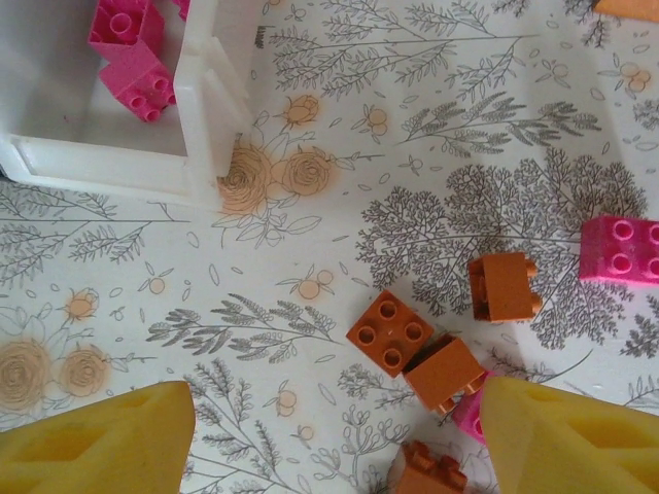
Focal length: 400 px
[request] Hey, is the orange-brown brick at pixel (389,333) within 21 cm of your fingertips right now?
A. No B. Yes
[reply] B.
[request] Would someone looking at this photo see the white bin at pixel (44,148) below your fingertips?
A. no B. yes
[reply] A.
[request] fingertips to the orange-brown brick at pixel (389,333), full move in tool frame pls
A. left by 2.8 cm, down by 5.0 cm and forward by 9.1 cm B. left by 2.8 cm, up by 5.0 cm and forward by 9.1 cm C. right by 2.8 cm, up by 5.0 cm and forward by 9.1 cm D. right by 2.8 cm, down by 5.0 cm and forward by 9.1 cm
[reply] D.
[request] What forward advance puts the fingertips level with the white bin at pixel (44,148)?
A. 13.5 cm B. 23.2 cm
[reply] A.
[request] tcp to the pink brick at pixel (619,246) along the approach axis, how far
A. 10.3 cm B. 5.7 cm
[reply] A.
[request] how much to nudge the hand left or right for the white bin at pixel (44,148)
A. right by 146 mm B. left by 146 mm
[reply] B.
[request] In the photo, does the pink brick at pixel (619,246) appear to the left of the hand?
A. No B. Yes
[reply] A.
